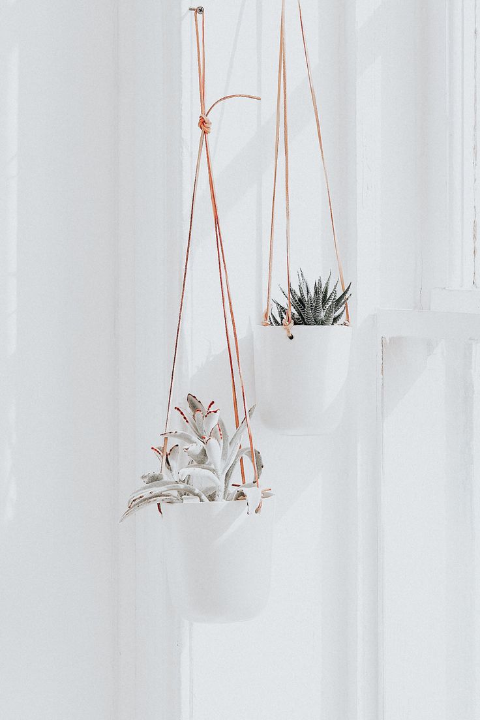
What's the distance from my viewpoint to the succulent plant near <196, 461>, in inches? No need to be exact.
I'd say 50 inches.
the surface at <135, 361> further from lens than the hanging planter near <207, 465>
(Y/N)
Y
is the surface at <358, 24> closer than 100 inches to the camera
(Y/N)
Y
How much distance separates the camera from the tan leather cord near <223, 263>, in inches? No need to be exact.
The tan leather cord near <223, 263> sits about 53 inches away.
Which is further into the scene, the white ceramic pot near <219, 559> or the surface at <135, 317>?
The surface at <135, 317> is deeper.
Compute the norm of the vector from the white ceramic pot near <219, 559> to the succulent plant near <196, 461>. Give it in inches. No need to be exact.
About 4 inches, straight-line.
